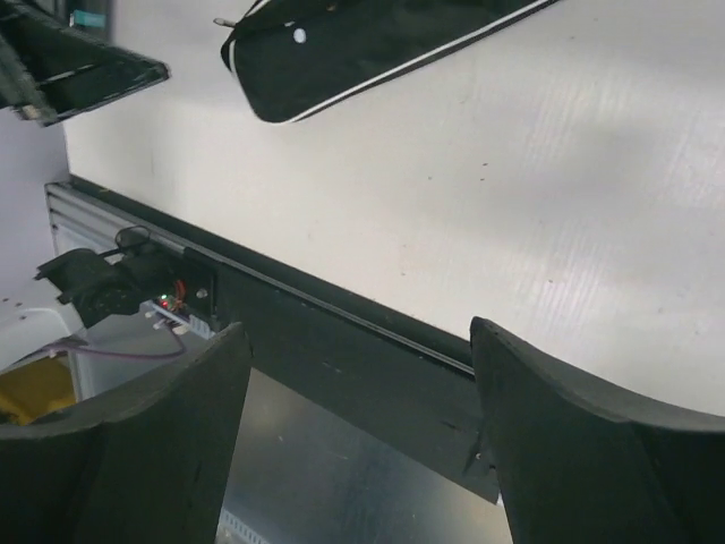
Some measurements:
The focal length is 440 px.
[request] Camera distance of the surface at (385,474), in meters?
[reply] ~0.527 meters
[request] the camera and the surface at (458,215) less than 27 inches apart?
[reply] Yes
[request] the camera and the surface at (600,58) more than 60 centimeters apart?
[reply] No
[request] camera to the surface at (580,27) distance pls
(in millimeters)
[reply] ~301 millimeters
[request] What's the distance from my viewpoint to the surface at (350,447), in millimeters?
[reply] ~545 millimeters
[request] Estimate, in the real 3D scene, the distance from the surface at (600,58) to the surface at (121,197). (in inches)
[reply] ~24.6 inches
